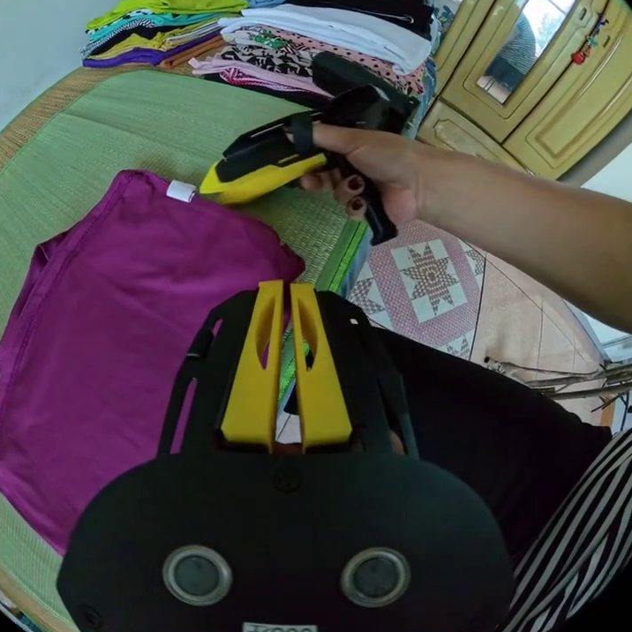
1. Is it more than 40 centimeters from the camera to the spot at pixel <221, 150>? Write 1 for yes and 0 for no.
0
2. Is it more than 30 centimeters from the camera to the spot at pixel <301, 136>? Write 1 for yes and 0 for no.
0
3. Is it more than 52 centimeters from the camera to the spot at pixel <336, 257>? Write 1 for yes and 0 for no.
0
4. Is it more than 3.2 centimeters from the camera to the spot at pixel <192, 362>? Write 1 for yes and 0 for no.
1
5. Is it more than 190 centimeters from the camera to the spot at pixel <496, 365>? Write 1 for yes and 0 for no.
0
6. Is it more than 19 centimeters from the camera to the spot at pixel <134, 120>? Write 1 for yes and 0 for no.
1
